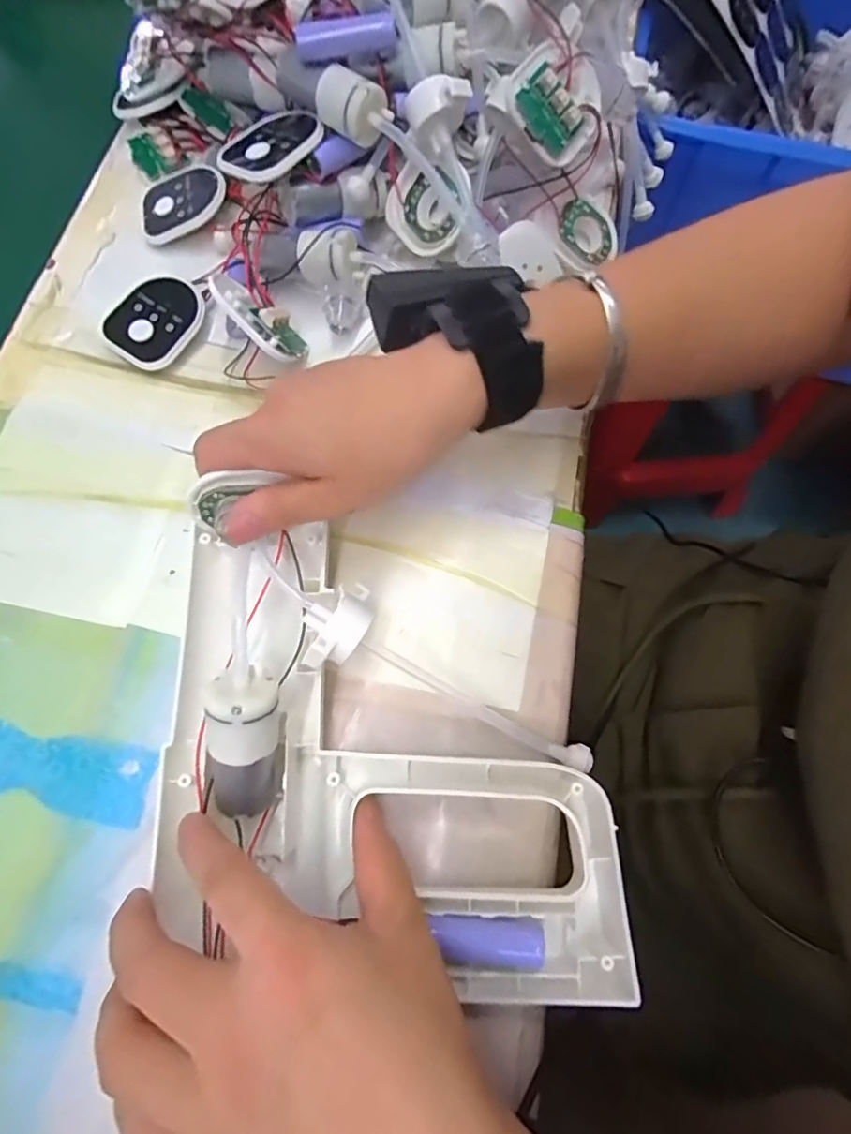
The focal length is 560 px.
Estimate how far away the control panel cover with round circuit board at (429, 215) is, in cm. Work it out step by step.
Endpoints: (438, 166), (438, 257)
True size ≈ 5.1 cm
Size in pixels = 257 - 166 = 91 px
Distance from the camera = focal length · true size / size in pixels = 560 · 5.1 / 91 = 31.4 cm
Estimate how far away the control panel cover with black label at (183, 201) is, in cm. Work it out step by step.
Endpoints: (142, 222), (226, 182)
True size ≈ 5.8 cm
Size in pixels = √((226 - 142)² + (222 - 182)²) = 93 px
Distance from the camera = focal length · true size / size in pixels = 560 · 5.8 / 93 = 34.9 cm
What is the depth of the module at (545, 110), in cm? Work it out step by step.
Endpoints: (525, 81), (570, 142)
True size ≈ 4.0 cm
Size in pixels = √((570 - 525)² + (142 - 81)²) = 76 px
Distance from the camera = focal length · true size / size in pixels = 560 · 4.0 / 76 = 29.5 cm
